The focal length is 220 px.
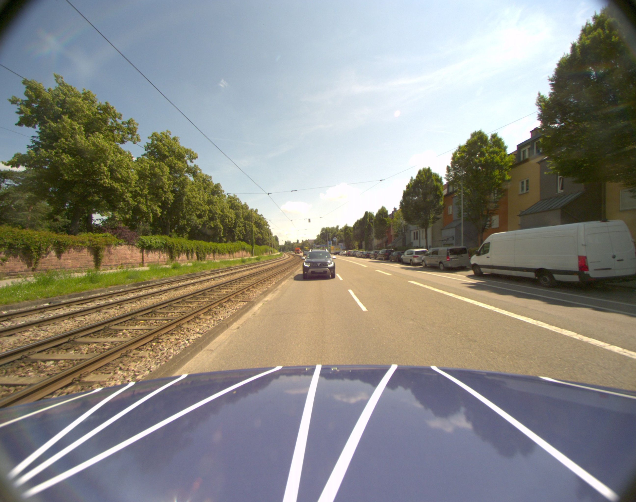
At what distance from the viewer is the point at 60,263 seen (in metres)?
13.4

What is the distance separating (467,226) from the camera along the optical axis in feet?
83.7

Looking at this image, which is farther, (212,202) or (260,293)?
(212,202)

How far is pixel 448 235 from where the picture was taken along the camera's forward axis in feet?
88.3

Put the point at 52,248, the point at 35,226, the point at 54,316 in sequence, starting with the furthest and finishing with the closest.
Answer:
the point at 35,226, the point at 52,248, the point at 54,316

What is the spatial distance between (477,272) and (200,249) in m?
30.4

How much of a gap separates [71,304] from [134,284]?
316 cm

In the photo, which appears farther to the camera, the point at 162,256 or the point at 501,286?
the point at 162,256

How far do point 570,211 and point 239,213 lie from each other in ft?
173

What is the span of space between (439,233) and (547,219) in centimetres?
1915

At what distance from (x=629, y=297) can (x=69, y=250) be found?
27.1 metres

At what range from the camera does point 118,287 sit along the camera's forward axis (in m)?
9.54

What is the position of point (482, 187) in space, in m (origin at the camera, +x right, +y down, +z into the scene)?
(13.74, -5.53, 18.76)

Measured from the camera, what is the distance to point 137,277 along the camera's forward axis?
1086 centimetres

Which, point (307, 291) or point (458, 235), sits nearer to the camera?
point (307, 291)

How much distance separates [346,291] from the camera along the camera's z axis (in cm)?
912

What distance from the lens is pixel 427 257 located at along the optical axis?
20.6 metres

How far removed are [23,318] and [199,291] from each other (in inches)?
179

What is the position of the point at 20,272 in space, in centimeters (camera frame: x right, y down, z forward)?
(-1545, 98, 1156)

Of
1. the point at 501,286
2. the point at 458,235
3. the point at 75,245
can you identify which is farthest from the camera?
the point at 458,235

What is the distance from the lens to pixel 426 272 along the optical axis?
1750 centimetres

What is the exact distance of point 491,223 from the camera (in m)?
23.6

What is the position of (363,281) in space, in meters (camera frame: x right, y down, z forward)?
(2.30, 1.44, 11.69)
